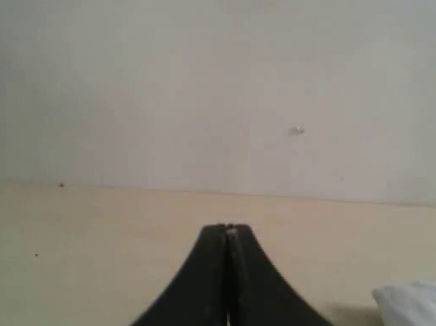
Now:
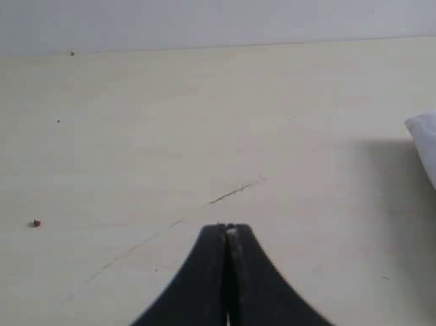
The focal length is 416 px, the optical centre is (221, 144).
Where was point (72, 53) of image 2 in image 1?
[61, 185]
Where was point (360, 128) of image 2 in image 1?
[330, 291]
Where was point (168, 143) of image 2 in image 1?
[142, 289]
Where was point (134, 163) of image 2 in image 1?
[105, 309]
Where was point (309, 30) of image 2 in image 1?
[285, 186]
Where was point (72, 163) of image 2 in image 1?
[42, 303]
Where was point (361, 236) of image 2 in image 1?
out of view
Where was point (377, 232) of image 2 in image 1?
out of view
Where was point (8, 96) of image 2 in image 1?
out of view
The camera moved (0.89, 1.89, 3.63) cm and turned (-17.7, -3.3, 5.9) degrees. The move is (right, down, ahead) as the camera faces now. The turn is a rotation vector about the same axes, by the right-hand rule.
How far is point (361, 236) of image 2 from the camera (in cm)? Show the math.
Same point in image 1: out of view, so can't triangulate
Depth by eye ≈ 33.7 cm
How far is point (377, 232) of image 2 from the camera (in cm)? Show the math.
Same point in image 1: out of view, so can't triangulate
Depth by eye ≈ 34.1 cm
